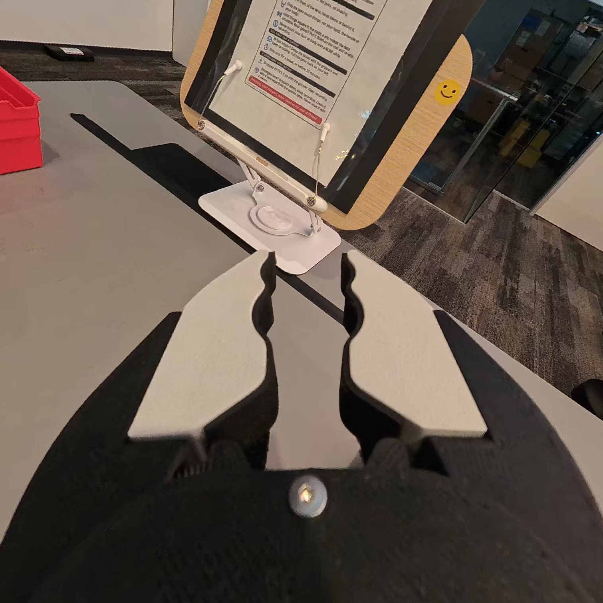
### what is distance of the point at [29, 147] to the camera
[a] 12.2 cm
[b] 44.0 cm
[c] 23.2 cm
b

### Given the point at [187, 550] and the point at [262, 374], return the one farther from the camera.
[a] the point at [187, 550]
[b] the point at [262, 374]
b

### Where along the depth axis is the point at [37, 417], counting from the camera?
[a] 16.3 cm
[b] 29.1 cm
b

